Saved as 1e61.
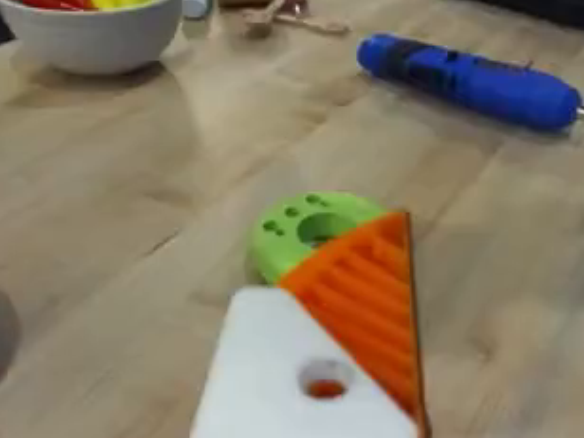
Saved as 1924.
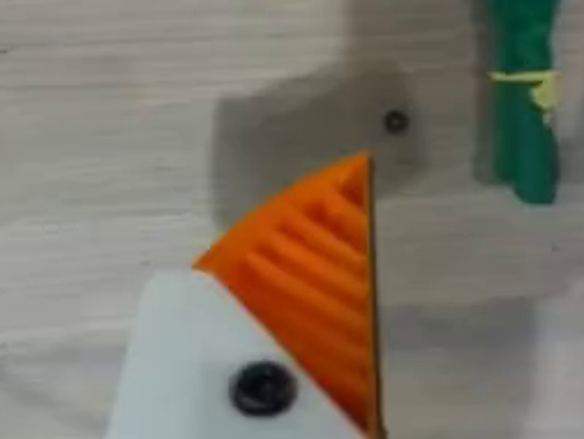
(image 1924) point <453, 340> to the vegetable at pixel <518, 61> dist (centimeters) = 11.6
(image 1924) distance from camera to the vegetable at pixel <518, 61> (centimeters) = 30.4
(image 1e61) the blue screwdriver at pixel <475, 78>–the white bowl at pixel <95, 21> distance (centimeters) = 30.4
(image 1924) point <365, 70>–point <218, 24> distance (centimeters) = 5.9
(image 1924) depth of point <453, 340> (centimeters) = 34.2
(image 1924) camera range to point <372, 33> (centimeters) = 32.4
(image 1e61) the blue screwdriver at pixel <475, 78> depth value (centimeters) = 56.2
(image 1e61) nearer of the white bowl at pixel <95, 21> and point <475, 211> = point <475, 211>
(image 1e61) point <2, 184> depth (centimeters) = 50.4
